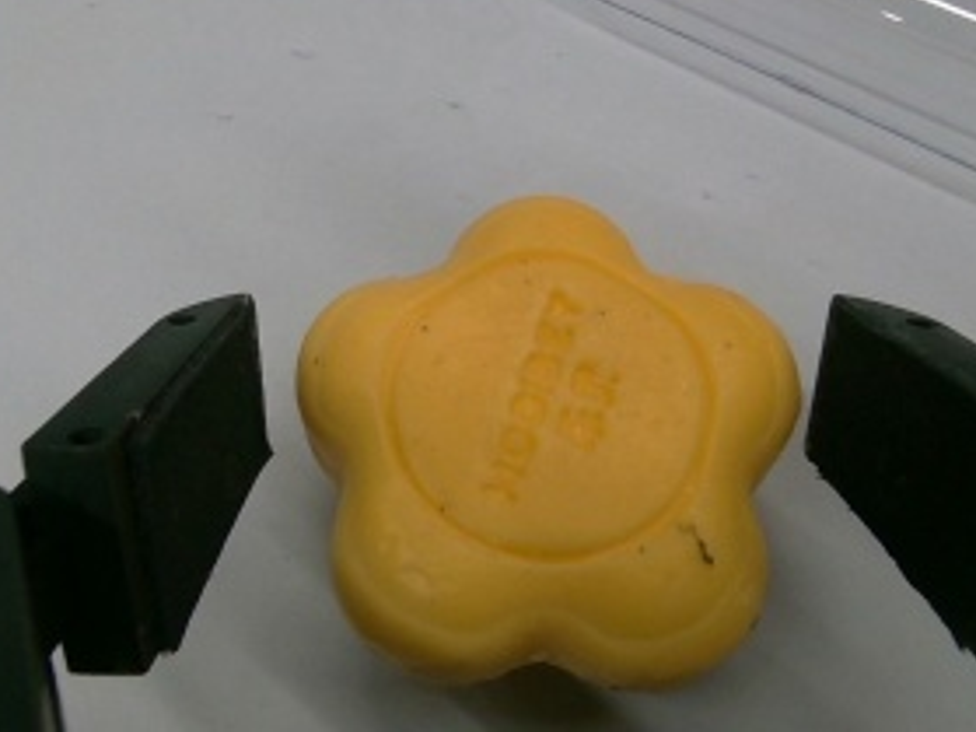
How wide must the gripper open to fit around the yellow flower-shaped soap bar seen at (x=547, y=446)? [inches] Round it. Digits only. 2
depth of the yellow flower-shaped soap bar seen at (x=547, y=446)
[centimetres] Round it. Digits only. 9
